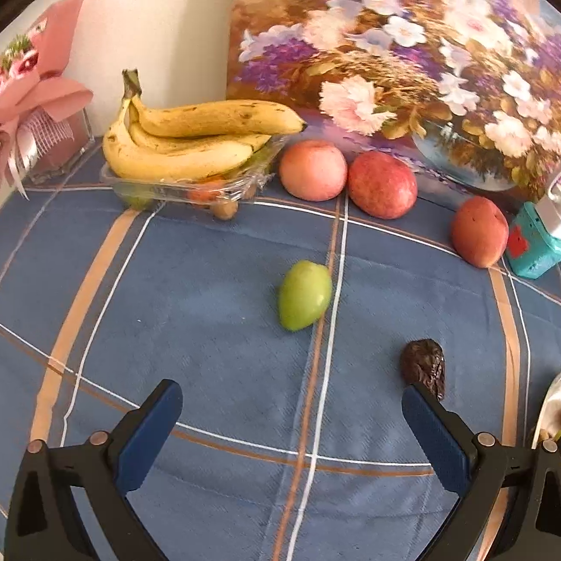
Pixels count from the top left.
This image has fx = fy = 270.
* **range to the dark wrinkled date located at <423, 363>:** 17.5 cm
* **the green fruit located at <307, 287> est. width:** 3.7 cm
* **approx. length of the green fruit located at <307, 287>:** 5.3 cm
